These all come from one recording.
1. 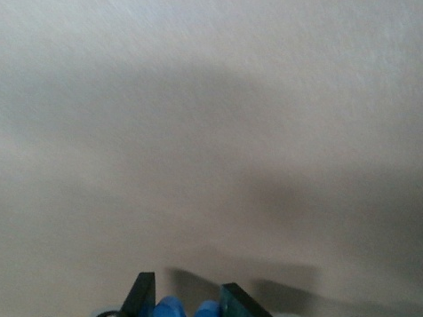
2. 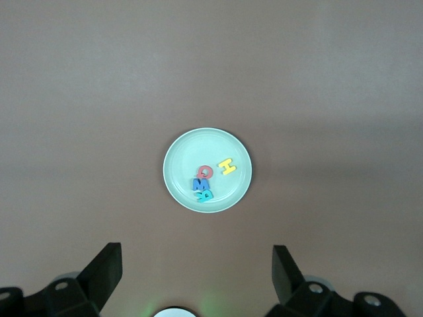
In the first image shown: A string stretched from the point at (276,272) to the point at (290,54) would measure 10 centimeters.
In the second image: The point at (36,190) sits 61 centimeters from the camera.
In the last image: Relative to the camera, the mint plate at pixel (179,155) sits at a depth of 59 centimeters.
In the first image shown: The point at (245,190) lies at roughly 15 centimeters from the camera.
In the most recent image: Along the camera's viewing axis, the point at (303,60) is 54 centimeters out.
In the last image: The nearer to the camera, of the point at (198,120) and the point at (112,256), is the point at (112,256).
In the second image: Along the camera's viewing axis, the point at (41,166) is 60 centimeters out.
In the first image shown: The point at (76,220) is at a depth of 17 centimeters.
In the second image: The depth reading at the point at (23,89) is 55 centimeters.
